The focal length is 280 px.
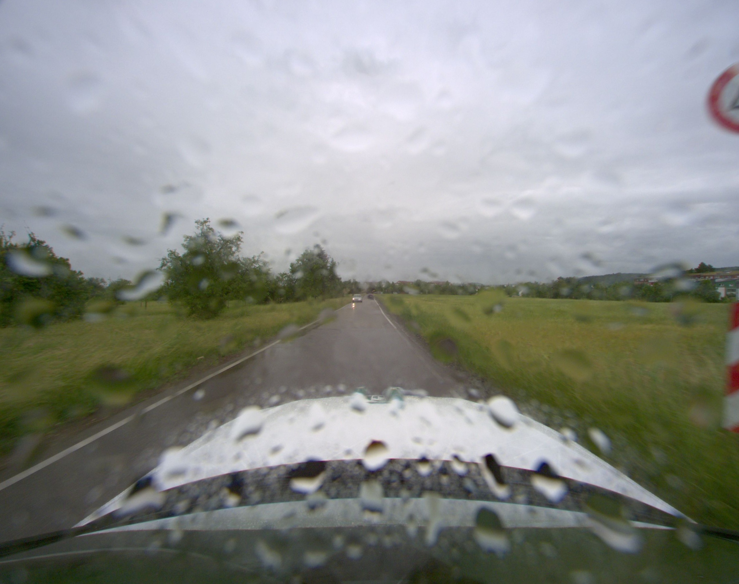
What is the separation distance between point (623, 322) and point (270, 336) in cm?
1451

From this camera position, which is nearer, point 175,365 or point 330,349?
point 175,365

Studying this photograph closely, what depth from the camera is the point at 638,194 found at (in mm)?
2399

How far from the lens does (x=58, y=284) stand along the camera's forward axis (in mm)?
14611

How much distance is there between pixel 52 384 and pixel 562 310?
73.5ft

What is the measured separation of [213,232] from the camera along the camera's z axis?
48.0ft

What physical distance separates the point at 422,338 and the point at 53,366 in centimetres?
864

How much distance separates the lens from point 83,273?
16.1 metres

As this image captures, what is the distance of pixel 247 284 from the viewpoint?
14499 mm

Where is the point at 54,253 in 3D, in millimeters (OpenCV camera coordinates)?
(-16975, -1959, 14680)

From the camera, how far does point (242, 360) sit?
6.76 metres

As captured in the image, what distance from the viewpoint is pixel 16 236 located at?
47.2ft

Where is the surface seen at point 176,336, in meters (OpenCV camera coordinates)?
(-5.30, 1.23, 7.40)

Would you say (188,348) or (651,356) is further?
(188,348)

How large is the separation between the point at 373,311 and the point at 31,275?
19.7 metres

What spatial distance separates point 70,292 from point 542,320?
2441 cm

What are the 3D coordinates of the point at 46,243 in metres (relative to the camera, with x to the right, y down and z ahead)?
(-17.73, -2.52, 14.96)

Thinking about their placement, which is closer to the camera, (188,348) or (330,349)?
(188,348)

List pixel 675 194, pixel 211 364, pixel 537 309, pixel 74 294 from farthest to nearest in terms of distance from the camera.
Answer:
pixel 537 309 > pixel 74 294 > pixel 211 364 > pixel 675 194

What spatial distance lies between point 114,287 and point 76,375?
59767 millimetres

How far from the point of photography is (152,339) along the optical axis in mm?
7060

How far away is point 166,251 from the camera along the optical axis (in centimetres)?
1380

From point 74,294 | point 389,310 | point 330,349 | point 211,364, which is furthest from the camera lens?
point 389,310
